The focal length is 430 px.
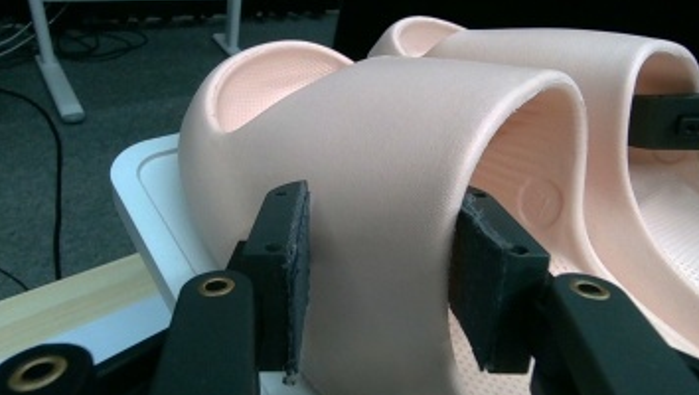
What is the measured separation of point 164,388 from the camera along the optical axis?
4.9 centimetres

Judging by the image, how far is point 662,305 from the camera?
0.14m

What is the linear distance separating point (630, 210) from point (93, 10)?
2.21 m

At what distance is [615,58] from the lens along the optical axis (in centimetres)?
14.8

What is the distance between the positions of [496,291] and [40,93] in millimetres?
1802

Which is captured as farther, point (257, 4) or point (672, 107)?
point (257, 4)

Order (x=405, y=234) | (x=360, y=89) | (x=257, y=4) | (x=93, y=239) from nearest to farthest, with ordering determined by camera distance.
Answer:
(x=405, y=234), (x=360, y=89), (x=93, y=239), (x=257, y=4)

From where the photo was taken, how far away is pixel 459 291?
0.09 metres

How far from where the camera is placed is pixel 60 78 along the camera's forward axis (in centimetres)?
147.1

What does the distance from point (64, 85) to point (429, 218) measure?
1.75 m

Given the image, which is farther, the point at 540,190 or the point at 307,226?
the point at 540,190

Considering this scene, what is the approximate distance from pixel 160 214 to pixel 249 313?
102 mm

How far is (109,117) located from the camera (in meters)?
1.45

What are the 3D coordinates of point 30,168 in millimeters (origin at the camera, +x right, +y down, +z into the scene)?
(-929, -83, 1204)

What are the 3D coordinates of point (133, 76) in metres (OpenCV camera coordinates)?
(-0.857, -0.481, 1.649)

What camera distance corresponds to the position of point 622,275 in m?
0.15

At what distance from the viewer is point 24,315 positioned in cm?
29.3

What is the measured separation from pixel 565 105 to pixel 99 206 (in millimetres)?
1295

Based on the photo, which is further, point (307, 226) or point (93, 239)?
point (93, 239)

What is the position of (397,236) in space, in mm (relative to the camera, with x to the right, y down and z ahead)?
(10, 8, 88)

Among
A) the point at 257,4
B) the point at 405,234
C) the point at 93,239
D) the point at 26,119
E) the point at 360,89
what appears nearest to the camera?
the point at 405,234

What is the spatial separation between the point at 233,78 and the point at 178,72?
179.0 centimetres

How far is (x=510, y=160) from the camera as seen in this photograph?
0.15m
